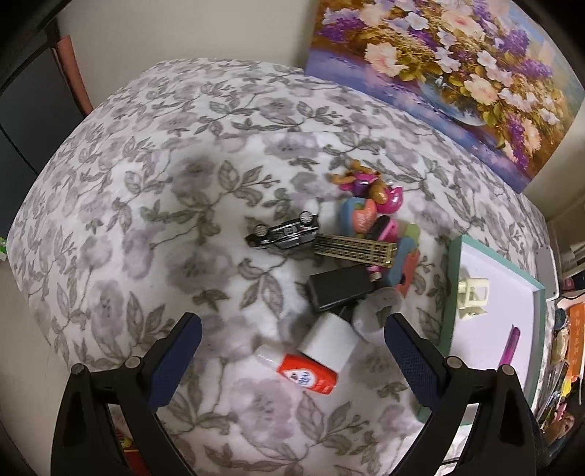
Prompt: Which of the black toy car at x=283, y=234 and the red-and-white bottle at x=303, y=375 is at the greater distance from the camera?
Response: the black toy car

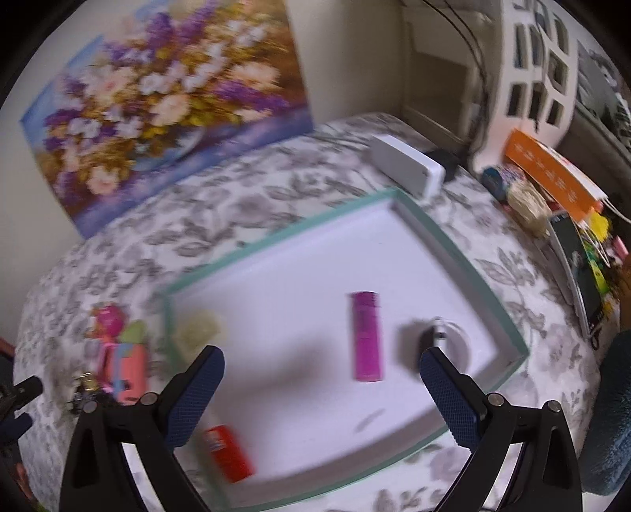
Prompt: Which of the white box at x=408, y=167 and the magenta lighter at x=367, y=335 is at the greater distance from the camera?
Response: the white box

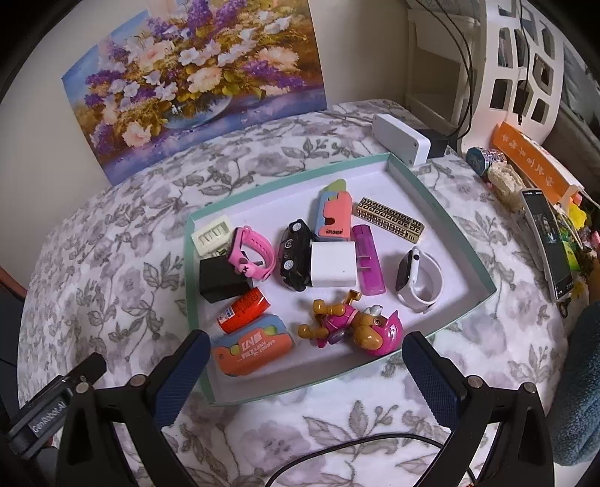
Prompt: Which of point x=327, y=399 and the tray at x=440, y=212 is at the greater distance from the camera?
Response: the tray at x=440, y=212

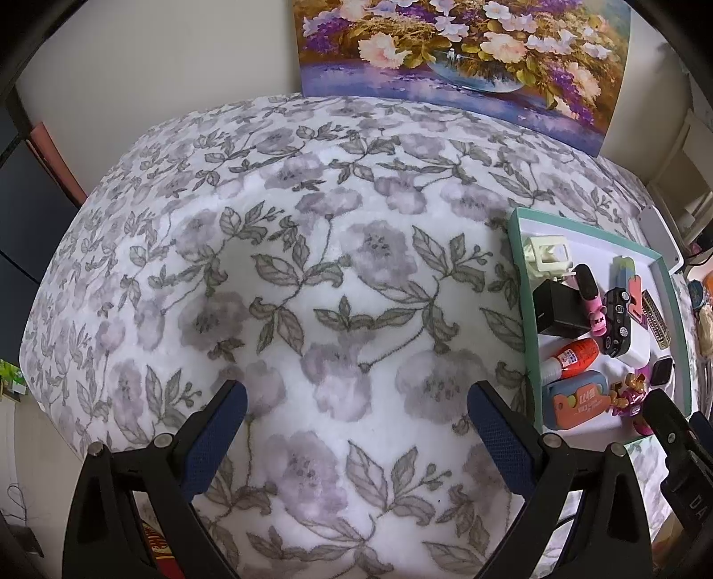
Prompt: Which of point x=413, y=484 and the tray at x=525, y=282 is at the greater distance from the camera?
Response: the tray at x=525, y=282

